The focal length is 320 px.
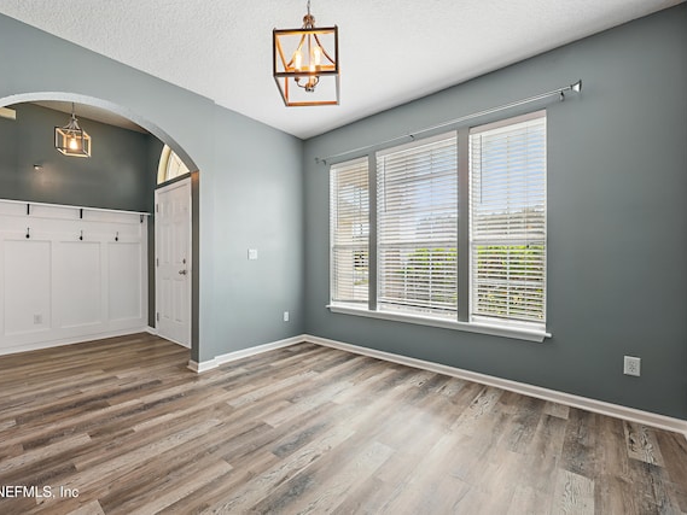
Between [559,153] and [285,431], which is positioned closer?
[285,431]

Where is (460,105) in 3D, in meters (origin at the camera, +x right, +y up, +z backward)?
(1.08, 1.41, -3.06)

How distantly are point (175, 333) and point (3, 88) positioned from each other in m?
3.05

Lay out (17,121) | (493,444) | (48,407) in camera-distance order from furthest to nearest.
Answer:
(17,121), (48,407), (493,444)

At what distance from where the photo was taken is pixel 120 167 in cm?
462

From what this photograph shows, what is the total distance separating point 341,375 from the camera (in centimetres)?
310

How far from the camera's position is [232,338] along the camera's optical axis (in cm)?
358

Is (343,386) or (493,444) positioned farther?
(343,386)

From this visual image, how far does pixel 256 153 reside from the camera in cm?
384

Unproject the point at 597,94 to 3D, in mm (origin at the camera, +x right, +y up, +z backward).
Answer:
(1830, 1180, -2412)

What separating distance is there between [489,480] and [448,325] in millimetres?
1547

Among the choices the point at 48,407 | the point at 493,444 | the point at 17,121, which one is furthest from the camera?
the point at 17,121

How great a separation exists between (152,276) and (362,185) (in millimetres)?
3431

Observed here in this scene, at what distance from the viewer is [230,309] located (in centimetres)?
357

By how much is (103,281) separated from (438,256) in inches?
177

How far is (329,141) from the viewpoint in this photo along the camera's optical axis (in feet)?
13.6

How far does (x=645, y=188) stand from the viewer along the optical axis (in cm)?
224

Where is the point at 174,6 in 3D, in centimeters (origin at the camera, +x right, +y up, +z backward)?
(-110, 162, -206)

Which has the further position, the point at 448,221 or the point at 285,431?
the point at 448,221

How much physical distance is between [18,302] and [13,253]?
58cm

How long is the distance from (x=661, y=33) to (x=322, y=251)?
3408 millimetres

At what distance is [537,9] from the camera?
216cm

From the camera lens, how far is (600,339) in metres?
2.40
